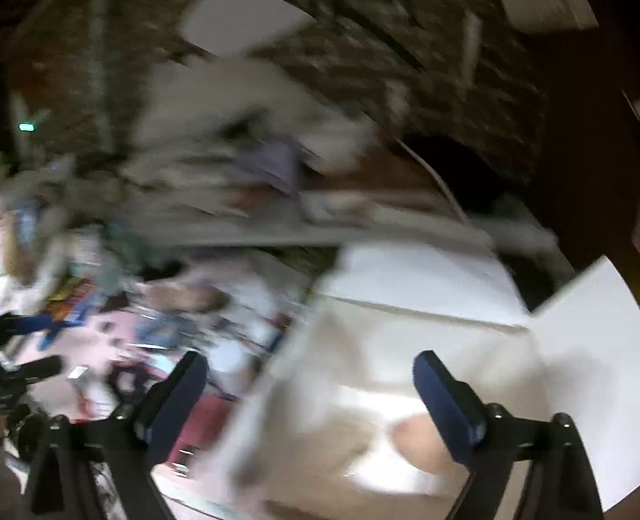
- Can you tell how far the white box at pixel (424, 333) is from the camera? A rough figure will do.
- About 17 cm
- From the camera's point of view, is point (128, 114) or point (489, 286) farther away?
- Point (128, 114)
- Give me the range from the camera to point (483, 312). A rough figure will do.
- About 15 cm
- which of point (231, 398) and point (232, 303) does the camera see from farther away
- Point (232, 303)
- Point (346, 509) — depth? A rough figure will do.
- About 15 cm
- what is distance of point (491, 268) to the camera
A rough figure will do.
- About 20 cm
